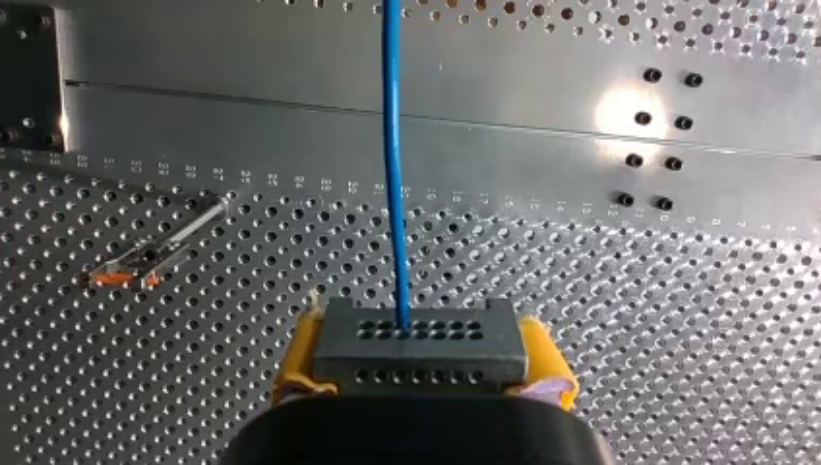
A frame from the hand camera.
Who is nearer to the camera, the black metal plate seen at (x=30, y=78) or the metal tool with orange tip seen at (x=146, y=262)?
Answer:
metal tool with orange tip
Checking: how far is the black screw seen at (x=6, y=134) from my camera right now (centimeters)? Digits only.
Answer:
42.1
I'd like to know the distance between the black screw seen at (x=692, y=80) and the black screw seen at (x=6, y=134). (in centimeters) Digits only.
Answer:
49.1
